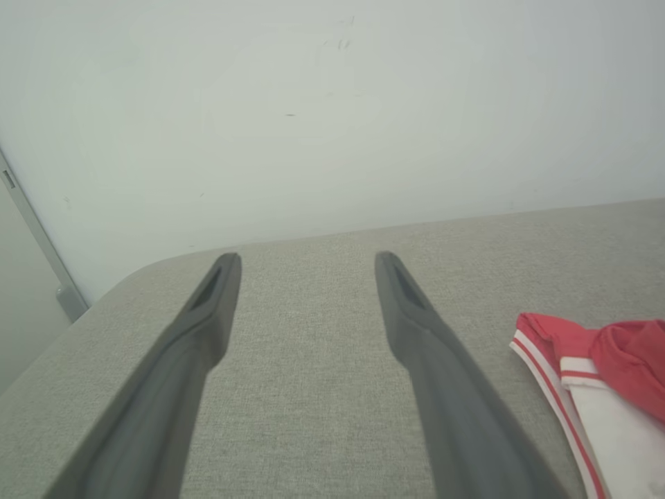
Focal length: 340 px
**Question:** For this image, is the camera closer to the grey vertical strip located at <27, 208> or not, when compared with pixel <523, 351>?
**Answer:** No.

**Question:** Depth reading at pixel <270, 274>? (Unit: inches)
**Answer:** 16.5 inches.

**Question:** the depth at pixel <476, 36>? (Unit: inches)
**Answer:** 20.1 inches.

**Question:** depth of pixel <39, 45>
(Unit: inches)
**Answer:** 21.7 inches.

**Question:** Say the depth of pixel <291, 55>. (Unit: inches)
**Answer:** 21.3 inches.

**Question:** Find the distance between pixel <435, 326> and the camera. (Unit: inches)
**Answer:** 3.1 inches.

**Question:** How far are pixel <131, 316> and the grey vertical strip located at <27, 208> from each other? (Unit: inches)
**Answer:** 22.1 inches.

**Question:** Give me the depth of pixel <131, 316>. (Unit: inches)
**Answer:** 15.6 inches.

